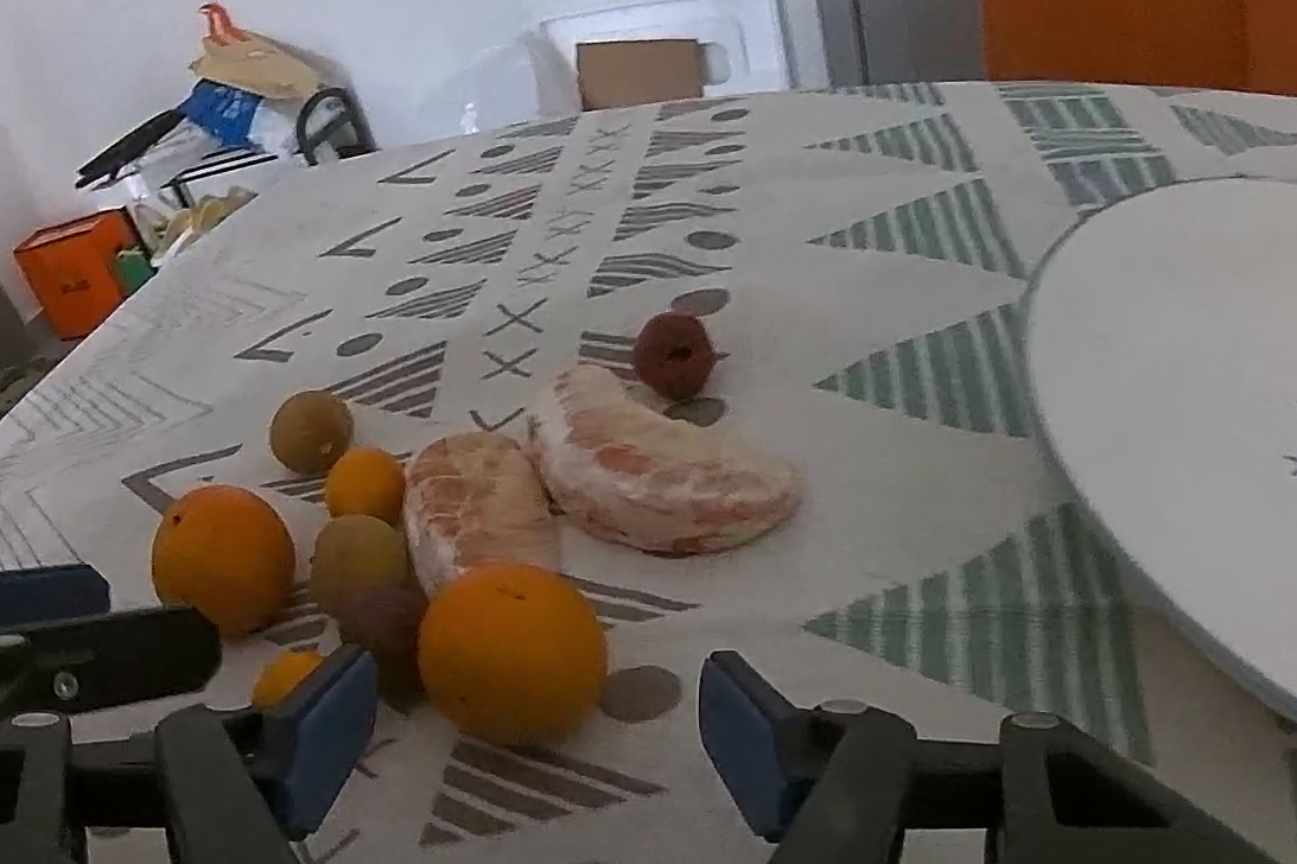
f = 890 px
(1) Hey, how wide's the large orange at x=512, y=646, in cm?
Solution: Approximately 3.9 centimeters.
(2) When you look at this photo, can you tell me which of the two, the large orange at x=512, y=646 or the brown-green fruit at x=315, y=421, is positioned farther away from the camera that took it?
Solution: That's the brown-green fruit.
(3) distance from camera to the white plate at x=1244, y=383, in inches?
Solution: Approximately 7.2 inches.
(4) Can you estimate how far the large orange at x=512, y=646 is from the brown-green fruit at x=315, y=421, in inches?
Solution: Close to 5.0 inches.
